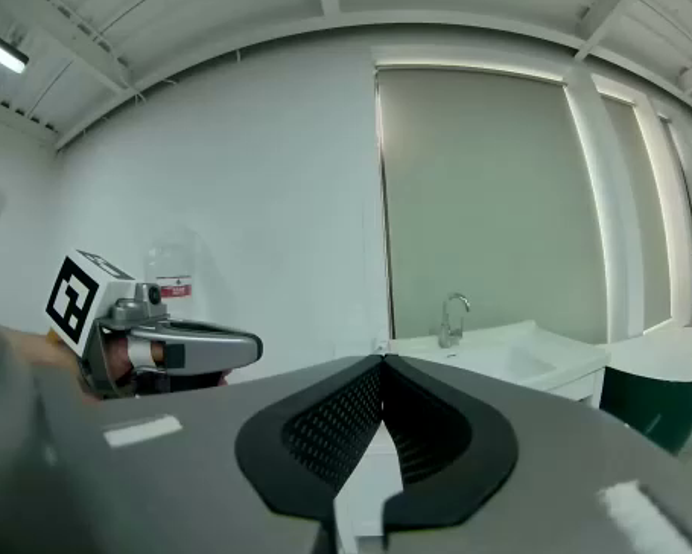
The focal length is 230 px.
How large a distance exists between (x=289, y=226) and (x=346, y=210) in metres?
0.29

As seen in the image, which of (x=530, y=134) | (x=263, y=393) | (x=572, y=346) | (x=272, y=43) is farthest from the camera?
(x=272, y=43)

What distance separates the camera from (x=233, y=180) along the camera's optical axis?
1198 mm

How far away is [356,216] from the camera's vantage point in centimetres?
109.1

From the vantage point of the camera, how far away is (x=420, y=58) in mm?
1095

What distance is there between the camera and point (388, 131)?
1.20m

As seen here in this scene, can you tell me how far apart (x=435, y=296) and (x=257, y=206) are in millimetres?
1066

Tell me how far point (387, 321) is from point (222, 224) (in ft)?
3.32

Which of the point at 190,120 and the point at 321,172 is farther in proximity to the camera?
the point at 190,120

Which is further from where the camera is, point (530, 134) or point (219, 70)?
point (219, 70)

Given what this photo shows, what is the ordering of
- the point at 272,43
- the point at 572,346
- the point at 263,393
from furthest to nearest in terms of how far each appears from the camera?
the point at 272,43 > the point at 572,346 > the point at 263,393

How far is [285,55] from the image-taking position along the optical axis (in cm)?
115.3

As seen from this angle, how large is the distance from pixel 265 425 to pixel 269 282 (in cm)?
116.8

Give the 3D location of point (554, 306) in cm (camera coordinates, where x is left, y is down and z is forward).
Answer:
(-125.5, 22.6, 107.1)

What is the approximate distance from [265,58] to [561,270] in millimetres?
2453

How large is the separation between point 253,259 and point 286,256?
18.8cm

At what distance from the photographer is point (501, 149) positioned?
3.589 feet

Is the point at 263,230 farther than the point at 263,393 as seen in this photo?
Yes

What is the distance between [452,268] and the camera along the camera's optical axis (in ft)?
3.82

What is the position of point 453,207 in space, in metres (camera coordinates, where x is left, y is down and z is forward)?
(-0.601, -0.384, 1.154)

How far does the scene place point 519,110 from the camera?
105.4 centimetres

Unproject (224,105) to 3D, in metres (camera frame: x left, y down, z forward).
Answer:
(0.850, -1.078, 1.218)

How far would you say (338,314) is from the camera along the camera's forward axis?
1112 millimetres
